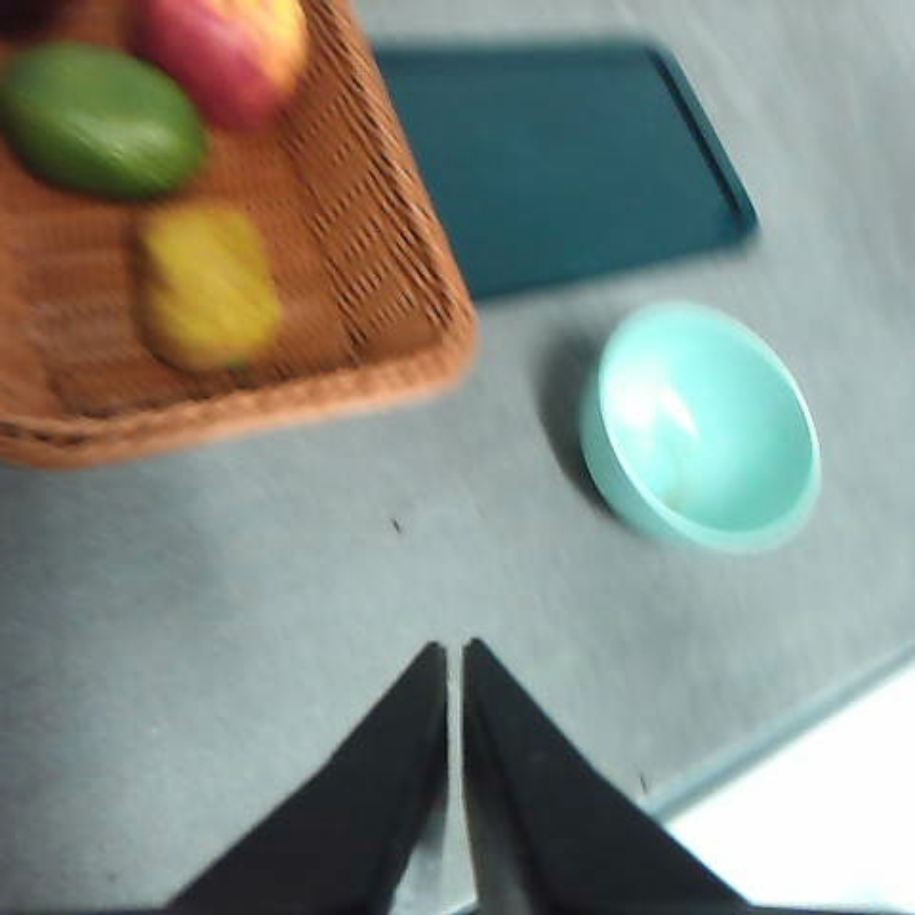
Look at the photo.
Given the red-yellow apple at <237, 52>, is the brown wicker basket at <50, 380> left or right of it in the image? left
Would moving right or moving left take the gripper toward the green fruit at <96, 122>? left
Down or up — which way should the gripper shift in the frame to approach the red-yellow apple at <237, 52>? up
vertically in the picture, does the brown wicker basket at <50, 380> go down or up to reach the red-yellow apple at <237, 52>? up
Would a 60cm forward shift leave the gripper's fingertips short of the green fruit at <96, 122>? Write 1 for yes and 0 for no. 0
Which direction on screen, down or up, brings the green fruit at <96, 122> to the brown wicker basket at <50, 380>? down
